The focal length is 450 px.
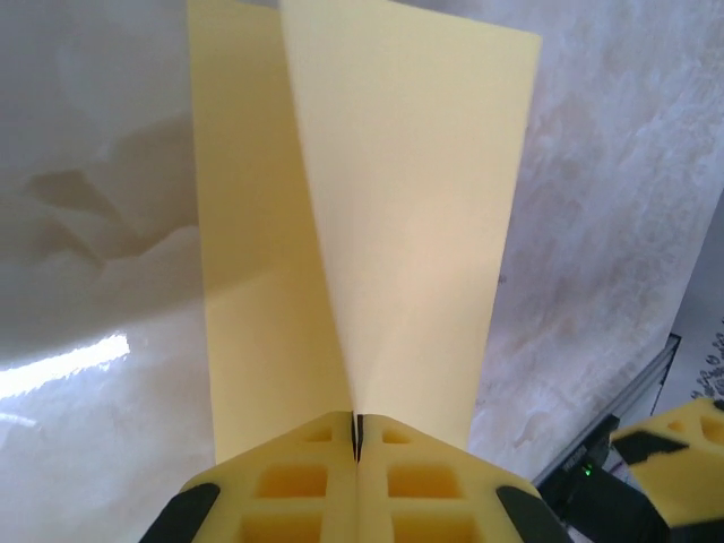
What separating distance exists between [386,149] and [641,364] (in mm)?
523

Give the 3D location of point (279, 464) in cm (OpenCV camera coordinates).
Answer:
(-1.2, 3.0, 7.1)

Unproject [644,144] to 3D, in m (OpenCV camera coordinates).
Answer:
(0.185, -0.084, 0.281)

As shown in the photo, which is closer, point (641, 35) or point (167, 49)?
point (167, 49)

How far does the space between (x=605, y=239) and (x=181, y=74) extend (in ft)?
0.93

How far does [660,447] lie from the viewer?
153 mm

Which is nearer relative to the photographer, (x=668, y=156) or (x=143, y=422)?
(x=143, y=422)

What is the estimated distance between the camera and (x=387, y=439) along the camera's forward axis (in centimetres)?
8.1

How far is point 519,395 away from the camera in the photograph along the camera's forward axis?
283 mm

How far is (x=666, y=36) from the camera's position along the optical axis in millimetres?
248

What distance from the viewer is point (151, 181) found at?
9.6 centimetres

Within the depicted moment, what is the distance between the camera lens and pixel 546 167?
0.685 ft

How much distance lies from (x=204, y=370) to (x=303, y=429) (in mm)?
51

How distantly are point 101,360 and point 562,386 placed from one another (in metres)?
0.33

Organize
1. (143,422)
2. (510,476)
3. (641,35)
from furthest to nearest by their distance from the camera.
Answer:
(641,35), (143,422), (510,476)

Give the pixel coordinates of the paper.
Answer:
[396, 226]

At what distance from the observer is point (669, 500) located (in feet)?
0.55

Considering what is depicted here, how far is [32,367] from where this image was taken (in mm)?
93
